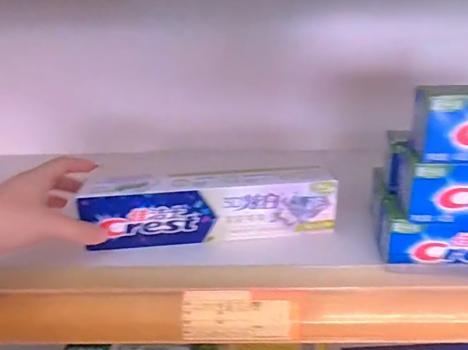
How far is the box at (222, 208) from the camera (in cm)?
38.1
